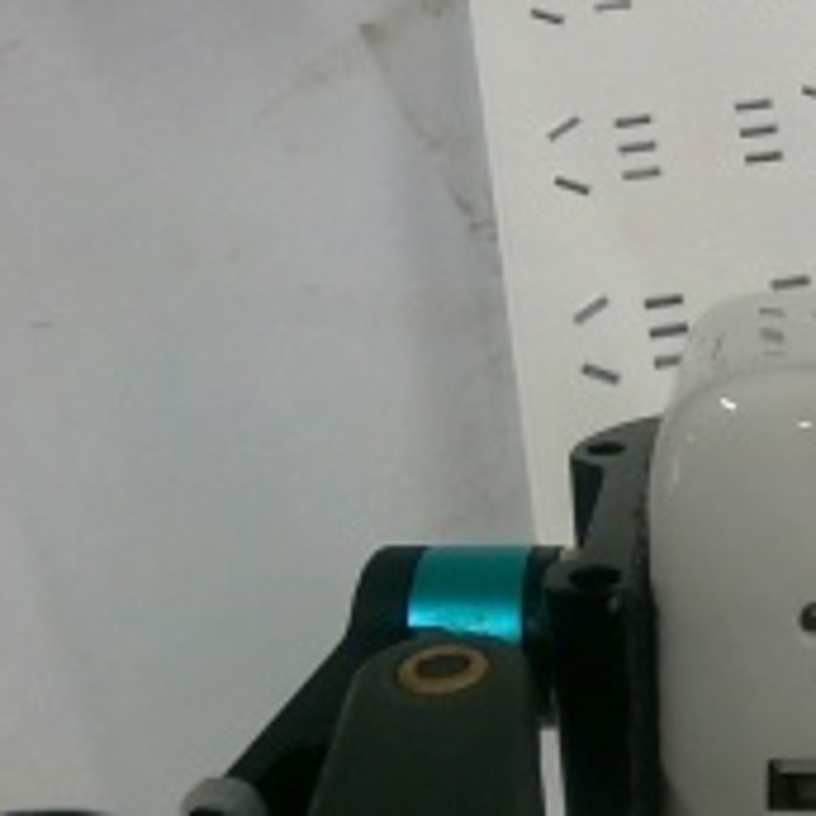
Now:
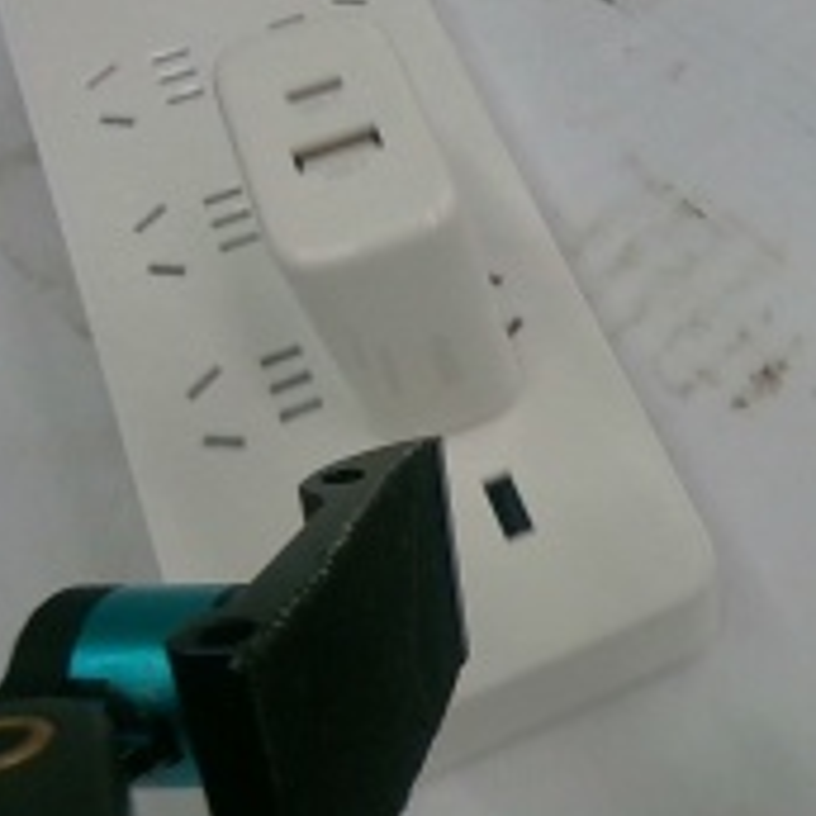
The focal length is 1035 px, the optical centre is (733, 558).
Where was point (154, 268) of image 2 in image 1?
[561, 180]
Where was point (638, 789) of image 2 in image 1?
out of view
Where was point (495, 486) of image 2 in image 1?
out of view
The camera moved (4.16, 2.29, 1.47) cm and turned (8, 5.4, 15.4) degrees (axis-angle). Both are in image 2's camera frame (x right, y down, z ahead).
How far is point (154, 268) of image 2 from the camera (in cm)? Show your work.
Match in image 1: (561, 180)
Lens distortion: small
With the camera's turn undone = (561, 180) rotated by (-8, -5.4, -15.4) degrees = (393, 399)
Parallax in x = 393 - 154 = 239 px
Pixels from centre = 393 - 733 = -340 px
Depth = (focal length × move right - pixels from centre × move ahead) / parallax = (1035 × 4.16 - (-340) × 1.47) / 239 = (4305.6 - (-499.8)) / 239 = 4805.4 / 239 = 20.1 cm
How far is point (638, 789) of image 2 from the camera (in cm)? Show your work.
Match in image 1: out of view, so can't triangulate
Depth by eye ≈ 18.9 cm
